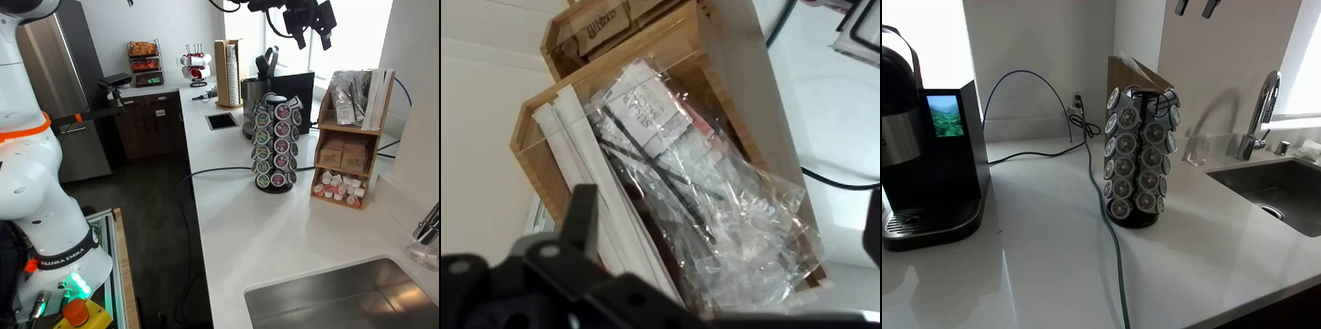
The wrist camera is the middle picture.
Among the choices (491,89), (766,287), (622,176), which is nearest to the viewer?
(766,287)

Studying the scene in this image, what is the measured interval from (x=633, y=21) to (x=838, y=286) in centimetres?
83.7

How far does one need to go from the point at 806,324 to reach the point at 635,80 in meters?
0.294

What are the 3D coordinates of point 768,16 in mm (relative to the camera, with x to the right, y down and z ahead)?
(141, -195, 658)

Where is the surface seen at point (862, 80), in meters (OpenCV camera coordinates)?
(0.292, -0.122, 0.737)

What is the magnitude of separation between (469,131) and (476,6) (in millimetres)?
213

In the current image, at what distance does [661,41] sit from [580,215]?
25.1 centimetres

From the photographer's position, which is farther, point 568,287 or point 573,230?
point 573,230

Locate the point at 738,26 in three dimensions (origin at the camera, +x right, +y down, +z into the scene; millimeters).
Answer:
(73, -130, 472)

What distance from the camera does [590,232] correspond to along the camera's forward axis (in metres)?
0.130

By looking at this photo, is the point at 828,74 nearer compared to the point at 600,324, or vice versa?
the point at 600,324

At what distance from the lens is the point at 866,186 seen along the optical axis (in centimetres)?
90.8

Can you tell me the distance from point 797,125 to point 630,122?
19.52 inches

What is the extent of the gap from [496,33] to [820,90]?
0.468 metres

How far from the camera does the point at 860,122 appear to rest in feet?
2.619

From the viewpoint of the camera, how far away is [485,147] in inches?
19.47

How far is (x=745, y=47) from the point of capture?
1.522 feet

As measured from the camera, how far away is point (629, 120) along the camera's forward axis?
14.84 inches

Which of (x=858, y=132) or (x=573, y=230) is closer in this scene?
(x=573, y=230)

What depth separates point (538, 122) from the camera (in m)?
0.409

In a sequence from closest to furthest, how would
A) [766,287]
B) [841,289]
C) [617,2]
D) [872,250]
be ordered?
1. [872,250]
2. [766,287]
3. [617,2]
4. [841,289]

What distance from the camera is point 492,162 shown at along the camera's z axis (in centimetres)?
48.3

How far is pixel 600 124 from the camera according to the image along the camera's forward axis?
393 millimetres
